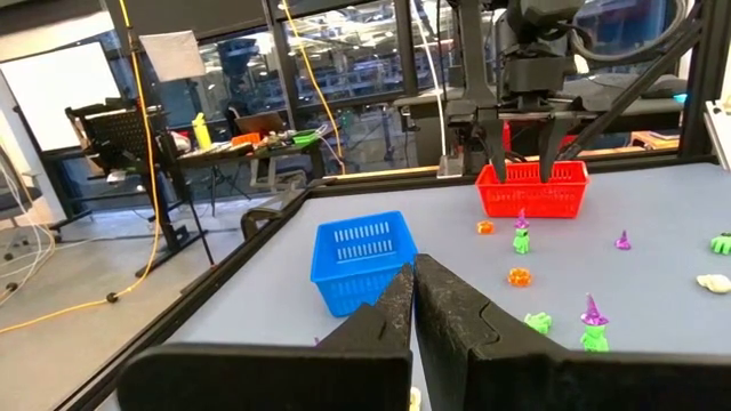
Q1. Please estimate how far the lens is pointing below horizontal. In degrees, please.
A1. 21 deg

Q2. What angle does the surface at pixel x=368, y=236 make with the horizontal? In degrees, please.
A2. 77 deg

